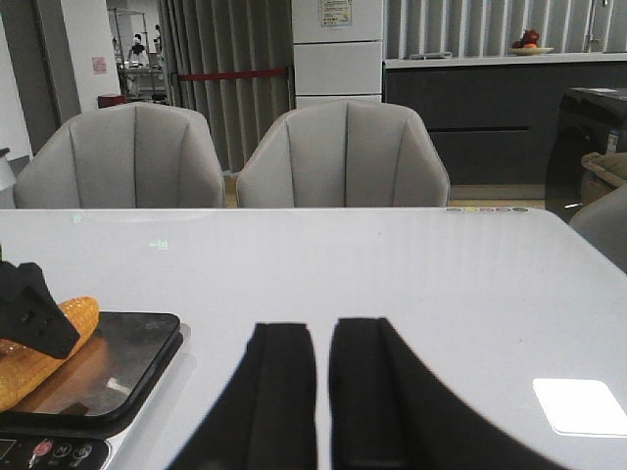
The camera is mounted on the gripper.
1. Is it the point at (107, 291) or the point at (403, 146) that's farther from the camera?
The point at (403, 146)
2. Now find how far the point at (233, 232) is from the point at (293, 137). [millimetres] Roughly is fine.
434 millimeters
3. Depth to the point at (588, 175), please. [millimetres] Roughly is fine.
1566 millimeters
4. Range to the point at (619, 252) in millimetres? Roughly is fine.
714 millimeters
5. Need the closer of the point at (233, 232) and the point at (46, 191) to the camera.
The point at (233, 232)
